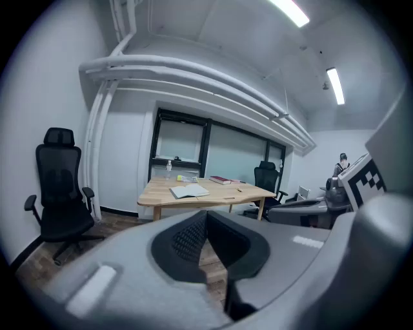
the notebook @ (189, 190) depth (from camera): 83 cm.
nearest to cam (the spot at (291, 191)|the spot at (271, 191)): The spot at (271, 191).
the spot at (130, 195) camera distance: 121 cm.
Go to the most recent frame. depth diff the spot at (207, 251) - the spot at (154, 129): -45 cm.
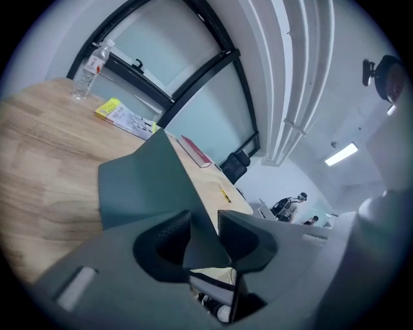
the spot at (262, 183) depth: 362 cm.
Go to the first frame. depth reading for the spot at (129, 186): 119 cm.
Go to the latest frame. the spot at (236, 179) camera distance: 180 cm.
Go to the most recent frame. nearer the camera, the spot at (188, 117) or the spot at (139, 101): The spot at (139, 101).
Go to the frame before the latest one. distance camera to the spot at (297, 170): 277 cm.
